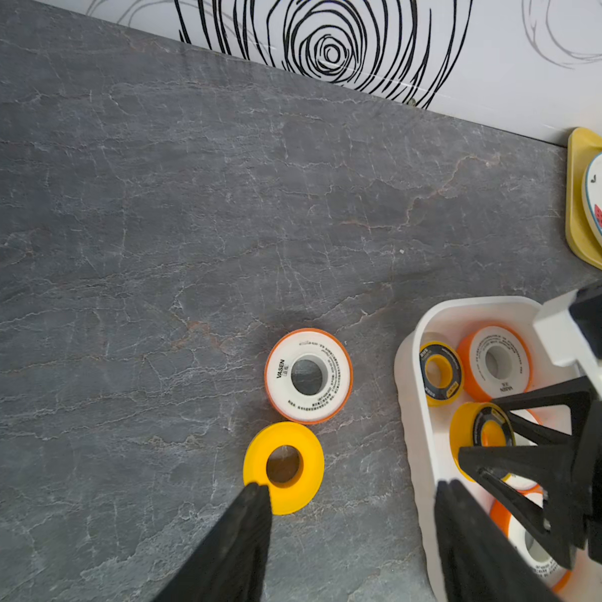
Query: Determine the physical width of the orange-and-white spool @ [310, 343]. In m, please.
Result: That'd be about 0.070 metres.
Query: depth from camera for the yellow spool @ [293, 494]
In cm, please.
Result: About 24.0 centimetres.
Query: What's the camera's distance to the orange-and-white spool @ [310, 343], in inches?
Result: 10.9 inches or so.
